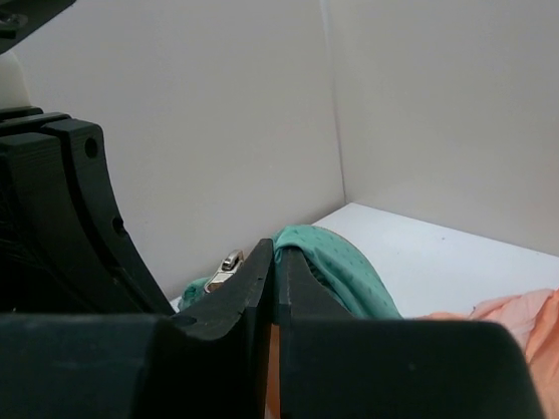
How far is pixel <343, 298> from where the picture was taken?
138 mm

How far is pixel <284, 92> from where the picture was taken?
843 mm

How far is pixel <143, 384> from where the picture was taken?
31 mm

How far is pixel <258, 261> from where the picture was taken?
117 mm

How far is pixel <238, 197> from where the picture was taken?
829 mm

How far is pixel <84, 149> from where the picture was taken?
147 mm

